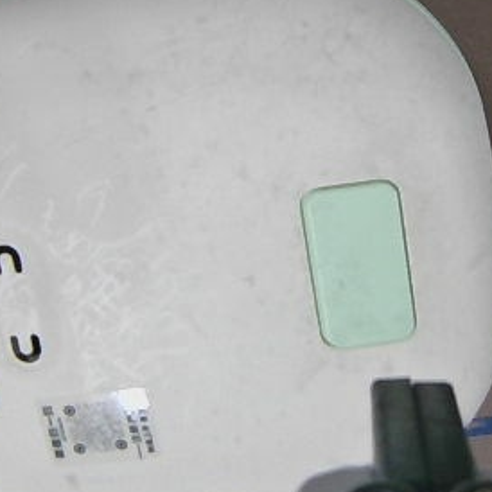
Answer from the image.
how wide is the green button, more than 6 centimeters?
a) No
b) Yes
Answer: a
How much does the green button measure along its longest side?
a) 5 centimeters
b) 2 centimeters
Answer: a
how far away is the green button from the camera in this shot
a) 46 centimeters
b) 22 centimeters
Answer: b
